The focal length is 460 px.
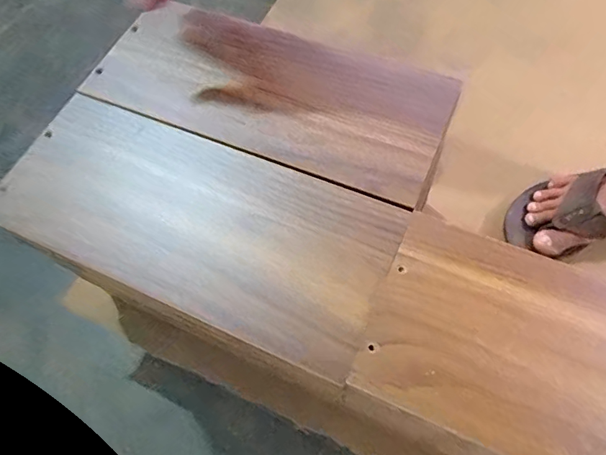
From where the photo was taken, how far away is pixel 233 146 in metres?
0.417

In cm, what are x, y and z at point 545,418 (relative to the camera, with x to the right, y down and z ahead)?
(15.7, 12.3, 29.9)

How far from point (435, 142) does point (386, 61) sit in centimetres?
10.9

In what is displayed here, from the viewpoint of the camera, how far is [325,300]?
34.9cm

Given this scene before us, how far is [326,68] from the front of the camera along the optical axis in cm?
44.8

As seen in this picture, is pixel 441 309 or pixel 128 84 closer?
pixel 441 309

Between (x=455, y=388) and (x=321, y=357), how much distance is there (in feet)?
0.305

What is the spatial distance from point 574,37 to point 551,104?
14.7 cm

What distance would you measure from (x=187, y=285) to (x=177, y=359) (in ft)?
0.737

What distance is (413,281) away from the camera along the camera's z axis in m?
0.347

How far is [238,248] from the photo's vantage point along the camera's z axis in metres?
0.371

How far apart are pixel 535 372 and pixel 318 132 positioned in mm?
255

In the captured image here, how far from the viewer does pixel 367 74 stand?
0.442m

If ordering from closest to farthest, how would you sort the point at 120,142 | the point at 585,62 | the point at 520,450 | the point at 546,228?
1. the point at 520,450
2. the point at 120,142
3. the point at 546,228
4. the point at 585,62

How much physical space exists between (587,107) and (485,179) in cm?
25.7

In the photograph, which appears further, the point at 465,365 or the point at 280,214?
the point at 280,214

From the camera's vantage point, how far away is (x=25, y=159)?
0.426 m

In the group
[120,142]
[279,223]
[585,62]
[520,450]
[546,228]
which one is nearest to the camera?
[520,450]

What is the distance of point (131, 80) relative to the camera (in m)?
0.458

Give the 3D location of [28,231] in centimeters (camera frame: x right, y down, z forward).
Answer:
(-23.5, 0.3, 40.1)

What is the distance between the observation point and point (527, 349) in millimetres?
317

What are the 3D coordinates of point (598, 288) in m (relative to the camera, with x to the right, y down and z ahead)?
(0.220, 0.045, 0.338)
